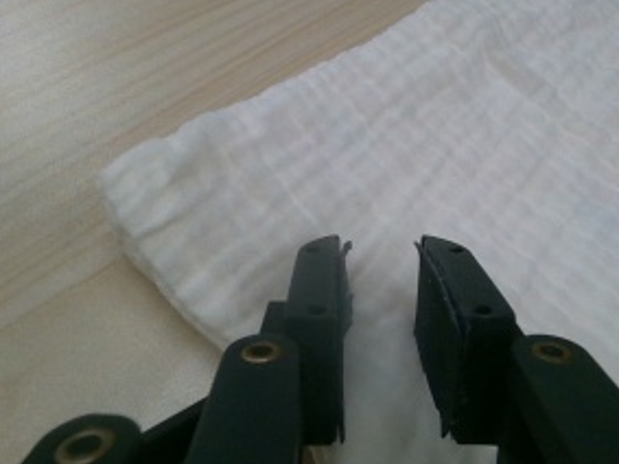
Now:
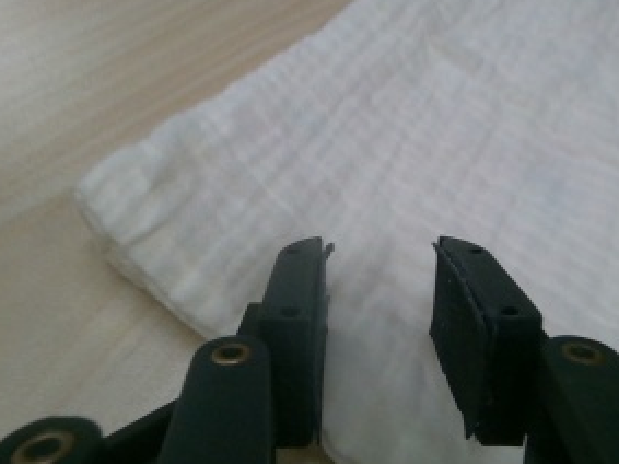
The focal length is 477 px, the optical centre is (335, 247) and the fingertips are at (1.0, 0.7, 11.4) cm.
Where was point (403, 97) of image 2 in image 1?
[452, 112]
